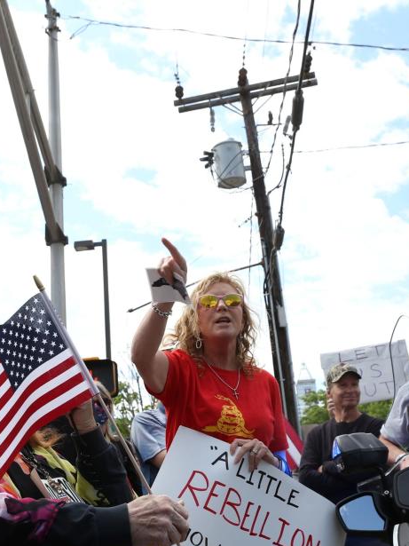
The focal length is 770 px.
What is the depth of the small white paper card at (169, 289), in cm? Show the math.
Edges: (146, 268), (188, 302)
True span: about 21.6 cm
Span in pixels = sqrt((188 - 146)^2 + (302 - 268)^2) = 54 px
Depth = focal length * true span / span in pixels = 770 * 21.6 / 54 = 308.0 cm
